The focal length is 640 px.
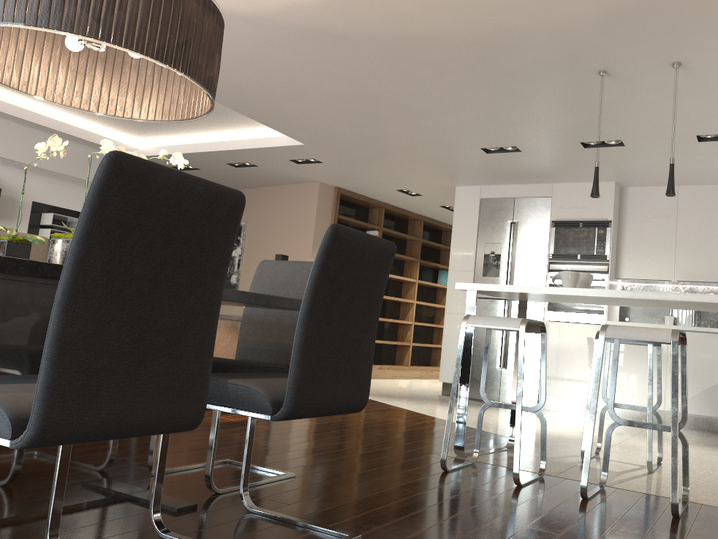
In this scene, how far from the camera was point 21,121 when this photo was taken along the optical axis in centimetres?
717

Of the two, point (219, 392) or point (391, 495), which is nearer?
point (219, 392)

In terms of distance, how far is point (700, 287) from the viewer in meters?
6.55

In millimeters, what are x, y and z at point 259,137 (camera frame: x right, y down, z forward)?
(-1083, -1457, 7229)

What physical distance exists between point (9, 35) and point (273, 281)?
4.82 ft

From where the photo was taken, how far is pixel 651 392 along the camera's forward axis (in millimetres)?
3616

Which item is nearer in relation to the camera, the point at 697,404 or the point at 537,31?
the point at 537,31

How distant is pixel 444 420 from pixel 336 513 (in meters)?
2.94

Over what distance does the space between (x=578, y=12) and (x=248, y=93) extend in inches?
114

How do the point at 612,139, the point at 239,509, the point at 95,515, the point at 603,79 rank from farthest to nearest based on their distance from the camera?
the point at 612,139 > the point at 603,79 > the point at 239,509 > the point at 95,515

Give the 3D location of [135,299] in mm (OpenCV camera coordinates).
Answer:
(-449, 60, 1365)

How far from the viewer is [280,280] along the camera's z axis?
308cm

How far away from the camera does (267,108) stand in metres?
5.71

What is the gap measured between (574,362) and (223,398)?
215 inches

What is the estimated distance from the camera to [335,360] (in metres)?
1.94

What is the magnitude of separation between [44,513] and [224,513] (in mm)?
547

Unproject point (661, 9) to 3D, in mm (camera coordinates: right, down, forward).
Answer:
(1604, -1382, 3248)

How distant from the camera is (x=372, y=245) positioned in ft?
6.55

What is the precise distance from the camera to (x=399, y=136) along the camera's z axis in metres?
6.02

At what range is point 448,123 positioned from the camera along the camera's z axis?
550 centimetres

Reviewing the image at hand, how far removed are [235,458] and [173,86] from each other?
1807 mm

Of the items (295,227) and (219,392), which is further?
(295,227)

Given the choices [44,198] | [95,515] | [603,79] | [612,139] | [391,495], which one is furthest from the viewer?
[44,198]
